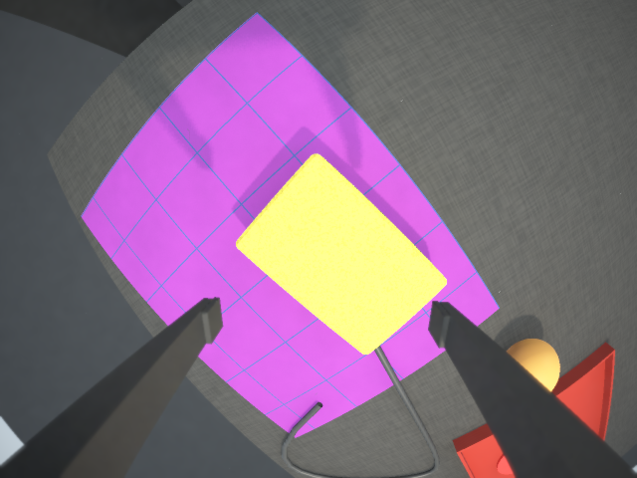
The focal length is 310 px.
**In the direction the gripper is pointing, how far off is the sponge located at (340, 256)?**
7.0 cm

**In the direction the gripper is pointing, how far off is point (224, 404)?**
11.2 cm

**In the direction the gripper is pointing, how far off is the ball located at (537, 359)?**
6.0 cm

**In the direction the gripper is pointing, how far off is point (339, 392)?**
10.8 cm

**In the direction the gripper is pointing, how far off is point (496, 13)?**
9.9 cm

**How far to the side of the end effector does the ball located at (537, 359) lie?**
Right 16.5 cm

